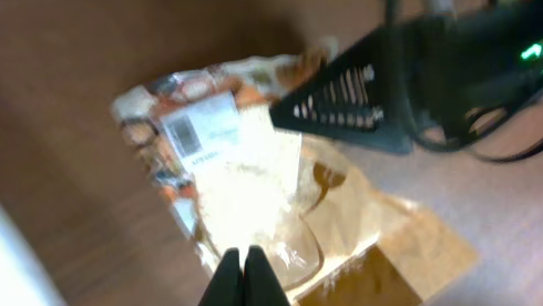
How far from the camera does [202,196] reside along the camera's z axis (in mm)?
227

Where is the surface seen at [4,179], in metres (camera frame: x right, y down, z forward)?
(-0.147, 0.014, 0.187)

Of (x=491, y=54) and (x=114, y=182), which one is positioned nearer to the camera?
(x=491, y=54)

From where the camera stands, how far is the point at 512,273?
42.4cm

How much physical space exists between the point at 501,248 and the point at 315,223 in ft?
0.931

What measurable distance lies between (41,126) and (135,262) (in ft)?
0.323

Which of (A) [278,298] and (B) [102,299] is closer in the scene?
(A) [278,298]

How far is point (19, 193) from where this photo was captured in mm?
191

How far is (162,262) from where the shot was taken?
229 mm

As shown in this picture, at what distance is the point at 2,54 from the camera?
0.189m

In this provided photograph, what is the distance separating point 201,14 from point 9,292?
0.657ft

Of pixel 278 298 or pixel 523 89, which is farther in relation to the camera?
pixel 523 89

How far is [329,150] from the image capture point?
0.270 metres

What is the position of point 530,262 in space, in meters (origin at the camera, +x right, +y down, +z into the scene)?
(0.301, 0.127, 0.443)

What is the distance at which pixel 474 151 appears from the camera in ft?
1.308

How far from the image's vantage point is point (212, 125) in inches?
8.56

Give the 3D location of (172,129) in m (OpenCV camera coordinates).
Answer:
(-0.059, -0.014, 0.210)

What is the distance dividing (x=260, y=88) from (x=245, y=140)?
0.035 meters

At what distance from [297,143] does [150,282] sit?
13.2 centimetres

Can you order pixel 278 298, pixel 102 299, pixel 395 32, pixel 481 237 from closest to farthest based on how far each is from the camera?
pixel 278 298 → pixel 395 32 → pixel 102 299 → pixel 481 237

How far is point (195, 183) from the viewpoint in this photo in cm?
22.3

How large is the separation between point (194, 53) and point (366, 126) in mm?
128

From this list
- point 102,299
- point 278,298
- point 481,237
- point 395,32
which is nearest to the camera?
point 278,298
